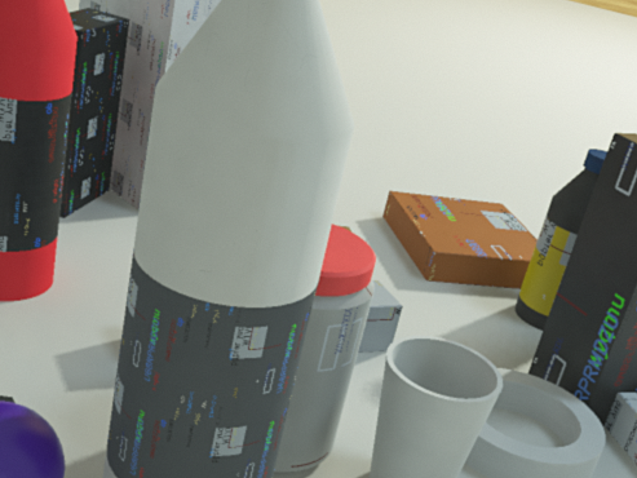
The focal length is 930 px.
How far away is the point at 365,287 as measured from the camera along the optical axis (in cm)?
51.6

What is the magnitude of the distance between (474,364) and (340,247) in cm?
10.8

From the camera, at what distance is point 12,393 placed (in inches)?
22.27

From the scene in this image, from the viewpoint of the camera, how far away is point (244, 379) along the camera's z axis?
1.373 feet

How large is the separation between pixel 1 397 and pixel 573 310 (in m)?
0.39

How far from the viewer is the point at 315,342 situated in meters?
0.51

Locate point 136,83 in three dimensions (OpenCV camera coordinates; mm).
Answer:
(-161, -138, 825)

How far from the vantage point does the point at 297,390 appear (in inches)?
20.38

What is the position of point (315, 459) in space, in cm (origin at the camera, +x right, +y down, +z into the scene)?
(-0.2, 13.1, 55.0)

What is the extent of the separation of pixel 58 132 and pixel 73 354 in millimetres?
151

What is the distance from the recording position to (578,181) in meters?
0.77

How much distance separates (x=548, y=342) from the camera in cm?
68.6

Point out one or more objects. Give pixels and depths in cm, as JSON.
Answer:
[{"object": "box", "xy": [461, 239], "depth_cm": 87.0}, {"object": "cup", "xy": [428, 421], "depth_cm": 50.4}]

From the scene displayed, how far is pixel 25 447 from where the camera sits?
0.43m
